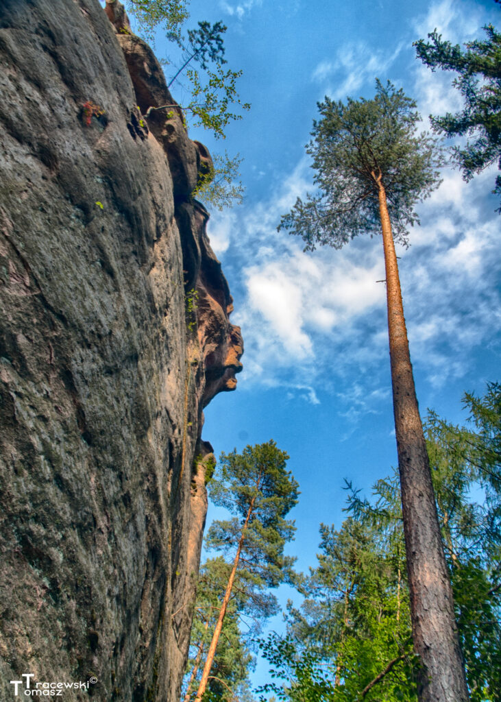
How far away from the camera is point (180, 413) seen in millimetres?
9352

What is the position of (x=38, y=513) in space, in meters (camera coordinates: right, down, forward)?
(-2.08, 1.59, 3.55)

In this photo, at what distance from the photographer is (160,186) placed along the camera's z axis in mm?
9062

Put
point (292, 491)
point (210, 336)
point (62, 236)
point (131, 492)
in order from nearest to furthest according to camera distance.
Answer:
1. point (62, 236)
2. point (131, 492)
3. point (210, 336)
4. point (292, 491)

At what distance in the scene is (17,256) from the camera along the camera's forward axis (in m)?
3.89

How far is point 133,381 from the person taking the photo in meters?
6.08

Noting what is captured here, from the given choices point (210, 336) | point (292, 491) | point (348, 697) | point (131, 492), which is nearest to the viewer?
point (131, 492)

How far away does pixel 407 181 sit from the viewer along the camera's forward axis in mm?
12000

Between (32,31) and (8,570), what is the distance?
6555 millimetres

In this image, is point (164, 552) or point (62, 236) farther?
point (164, 552)

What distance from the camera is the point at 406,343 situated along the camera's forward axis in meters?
7.59

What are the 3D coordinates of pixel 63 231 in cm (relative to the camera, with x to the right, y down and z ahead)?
(-247, -158, 478)

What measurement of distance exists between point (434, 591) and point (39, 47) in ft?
30.0

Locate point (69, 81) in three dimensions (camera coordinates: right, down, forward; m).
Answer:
(-2.78, -4.13, 5.57)

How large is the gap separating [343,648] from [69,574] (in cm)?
859

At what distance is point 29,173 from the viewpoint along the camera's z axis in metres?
4.33

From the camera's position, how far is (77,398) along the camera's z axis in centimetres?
455

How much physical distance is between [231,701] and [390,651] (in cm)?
831

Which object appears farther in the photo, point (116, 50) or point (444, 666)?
point (116, 50)

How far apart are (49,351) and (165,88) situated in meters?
10.5

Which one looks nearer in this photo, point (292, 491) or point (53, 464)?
point (53, 464)

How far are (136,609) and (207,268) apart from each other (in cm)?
1386

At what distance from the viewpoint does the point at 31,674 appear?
3.02 meters
